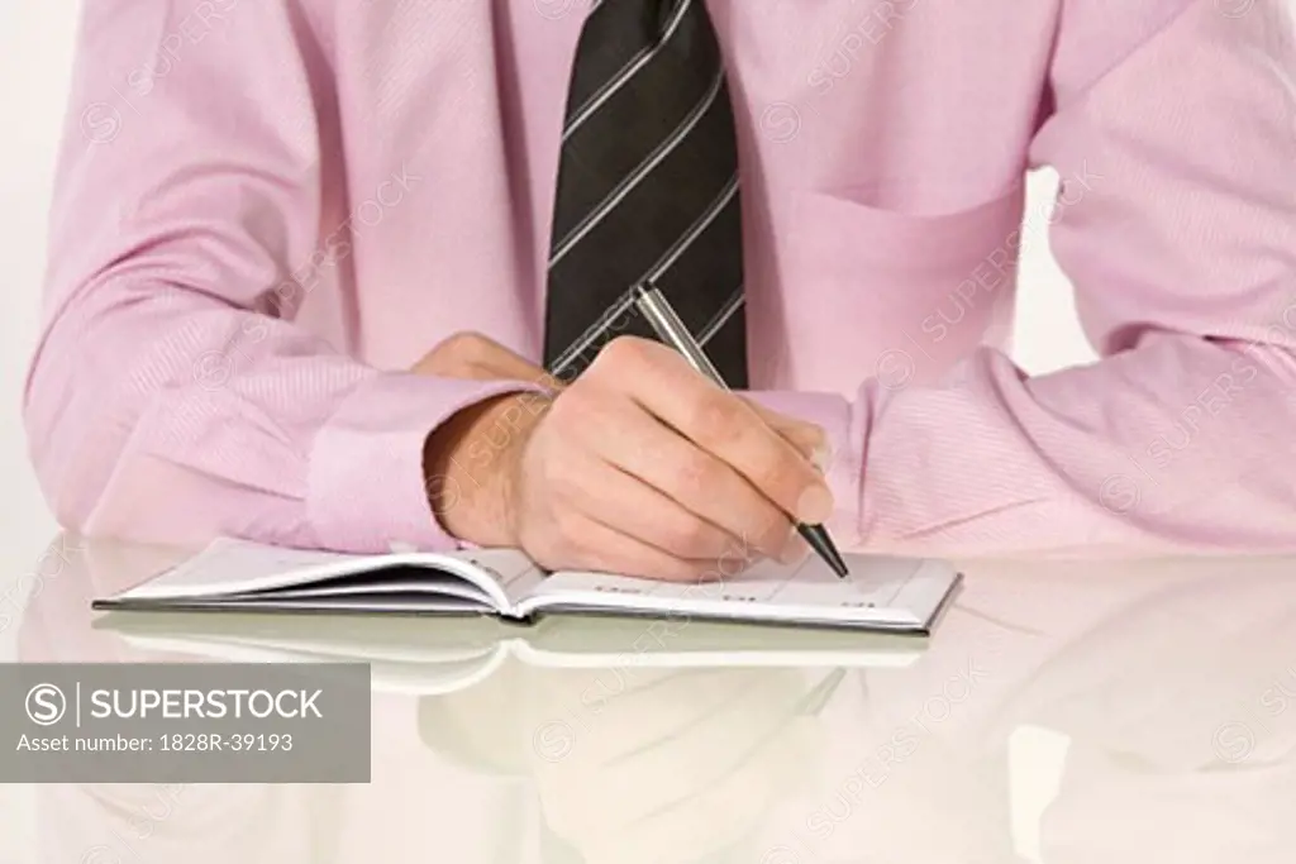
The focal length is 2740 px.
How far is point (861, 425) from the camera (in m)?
1.000
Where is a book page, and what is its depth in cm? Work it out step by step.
Position in the image: (772, 593)
Opposite edges: (539, 593), (952, 586)
Apparent size = sqrt((952 - 539)**2 + (593 - 586)**2) = 413 px
True size ~ 13.2 cm
Distance from the camera = focal length * true size / apparent size = 2740 * 13.2 / 413 = 87.6 cm
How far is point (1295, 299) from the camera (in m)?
1.045
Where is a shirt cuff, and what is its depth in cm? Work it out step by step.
Position in the image: (385, 462)
Opposite edges: (328, 547), (442, 378)
Apparent size = sqrt((442 - 328)**2 + (547 - 378)**2) = 204 px
True size ~ 7.1 cm
Distance from the camera = focal length * true size / apparent size = 2740 * 7.1 / 204 = 95.4 cm
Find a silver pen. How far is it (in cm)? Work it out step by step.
Position in the image: (708, 370)
Opposite edges: (641, 283), (846, 577)
Apparent size = sqrt((846 - 641)**2 + (577 - 283)**2) = 358 px
True size ~ 11.9 cm
Distance from the camera = focal length * true size / apparent size = 2740 * 11.9 / 358 = 91.1 cm
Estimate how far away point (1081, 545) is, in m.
0.976
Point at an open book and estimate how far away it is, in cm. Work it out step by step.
Position in the image: (541, 591)
Opposite edges: (94, 604), (949, 591)
Apparent size = sqrt((949 - 94)**2 + (604 - 591)**2) = 855 px
True size ~ 27.5 cm
Distance from the camera = focal length * true size / apparent size = 2740 * 27.5 / 855 = 88.1 cm
